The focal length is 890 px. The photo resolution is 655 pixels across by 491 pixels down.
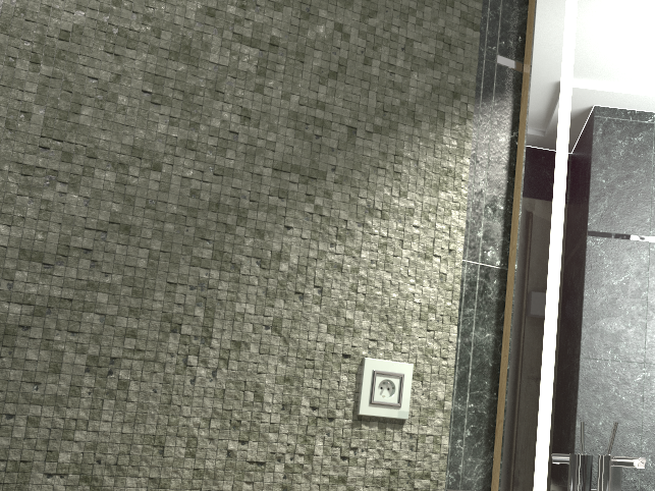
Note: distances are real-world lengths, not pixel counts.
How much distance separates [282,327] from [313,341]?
75 mm

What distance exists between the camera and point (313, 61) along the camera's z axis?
2134 millimetres

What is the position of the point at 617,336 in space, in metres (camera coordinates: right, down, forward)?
(0.76, 0.24, 2.26)

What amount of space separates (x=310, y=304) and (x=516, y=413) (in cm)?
57

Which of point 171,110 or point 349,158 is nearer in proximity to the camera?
point 171,110

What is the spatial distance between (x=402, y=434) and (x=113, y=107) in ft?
3.05

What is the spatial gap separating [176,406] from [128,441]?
11cm

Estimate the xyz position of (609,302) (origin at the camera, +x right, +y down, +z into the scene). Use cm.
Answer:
(74, 15, 227)

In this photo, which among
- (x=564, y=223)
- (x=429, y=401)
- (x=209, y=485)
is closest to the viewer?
(x=209, y=485)

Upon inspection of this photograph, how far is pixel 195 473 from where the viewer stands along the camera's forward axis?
6.18 feet

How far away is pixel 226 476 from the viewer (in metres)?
1.90

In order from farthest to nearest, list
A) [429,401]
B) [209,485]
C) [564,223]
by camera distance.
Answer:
[564,223], [429,401], [209,485]

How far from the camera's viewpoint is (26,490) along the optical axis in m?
1.78

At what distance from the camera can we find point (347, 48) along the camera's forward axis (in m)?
2.17

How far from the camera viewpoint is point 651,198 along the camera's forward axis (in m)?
2.39

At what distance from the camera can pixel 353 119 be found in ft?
7.04

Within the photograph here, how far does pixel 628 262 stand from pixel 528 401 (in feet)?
1.65

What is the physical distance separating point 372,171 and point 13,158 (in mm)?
733

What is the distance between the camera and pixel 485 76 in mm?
2304

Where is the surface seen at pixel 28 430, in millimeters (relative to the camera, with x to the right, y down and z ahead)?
(-537, 343, 1797)

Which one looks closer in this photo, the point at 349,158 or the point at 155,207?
the point at 155,207

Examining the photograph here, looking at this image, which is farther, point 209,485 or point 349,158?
point 349,158

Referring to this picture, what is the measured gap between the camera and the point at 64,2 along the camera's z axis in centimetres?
196
